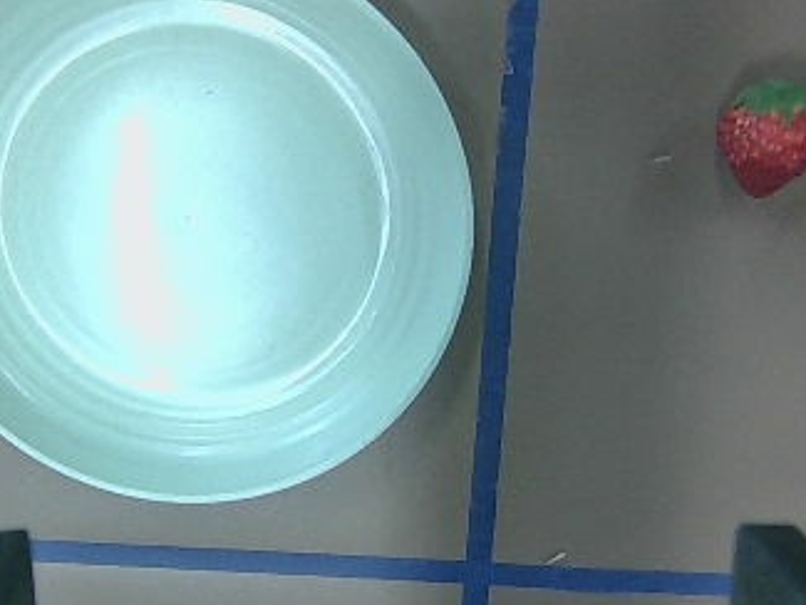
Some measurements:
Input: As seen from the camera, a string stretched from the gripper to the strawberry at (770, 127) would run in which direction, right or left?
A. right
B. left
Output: A
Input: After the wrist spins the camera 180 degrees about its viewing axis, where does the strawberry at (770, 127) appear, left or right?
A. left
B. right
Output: A
